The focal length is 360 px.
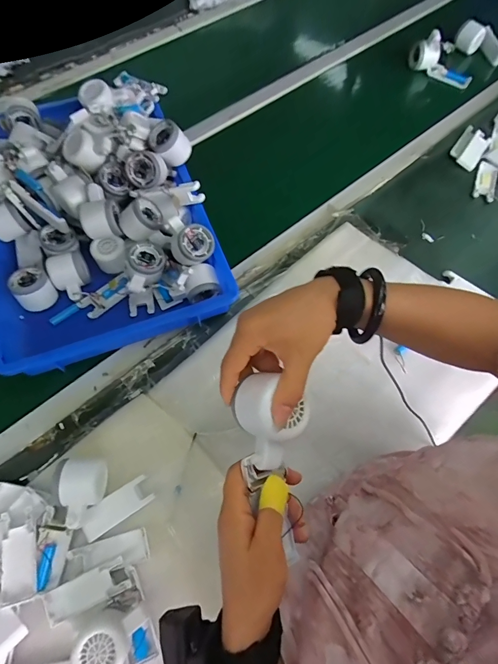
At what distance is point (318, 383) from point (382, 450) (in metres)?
0.136

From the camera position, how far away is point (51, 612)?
0.434 metres

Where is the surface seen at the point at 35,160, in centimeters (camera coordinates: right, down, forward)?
(-35.6, -28.6, 59.6)

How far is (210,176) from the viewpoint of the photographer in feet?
2.453

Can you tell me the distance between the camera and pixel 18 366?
1.682 ft

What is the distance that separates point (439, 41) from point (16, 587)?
1286 millimetres

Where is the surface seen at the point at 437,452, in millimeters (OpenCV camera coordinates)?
(157, 100, 296)

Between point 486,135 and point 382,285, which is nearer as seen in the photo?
point 382,285

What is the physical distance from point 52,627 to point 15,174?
0.650 metres

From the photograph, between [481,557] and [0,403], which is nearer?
[481,557]

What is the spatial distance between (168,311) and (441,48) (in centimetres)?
90.1

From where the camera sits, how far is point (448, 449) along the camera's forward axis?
28.9 cm

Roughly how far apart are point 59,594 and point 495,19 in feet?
4.826

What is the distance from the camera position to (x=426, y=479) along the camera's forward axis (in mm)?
275

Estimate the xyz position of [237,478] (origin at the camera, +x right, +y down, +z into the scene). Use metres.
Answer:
(-0.010, 0.130, 0.317)

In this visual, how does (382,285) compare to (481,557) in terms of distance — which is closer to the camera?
(481,557)

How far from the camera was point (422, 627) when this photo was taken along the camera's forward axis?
0.692ft

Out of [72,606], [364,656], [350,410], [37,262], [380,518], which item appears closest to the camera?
[364,656]

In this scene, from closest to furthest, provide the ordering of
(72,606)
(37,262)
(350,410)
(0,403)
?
(72,606) → (350,410) → (37,262) → (0,403)

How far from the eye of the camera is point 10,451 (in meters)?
0.521

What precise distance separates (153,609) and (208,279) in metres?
0.453

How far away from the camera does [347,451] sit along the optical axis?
1.766ft

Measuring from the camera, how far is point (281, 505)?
11.72 inches
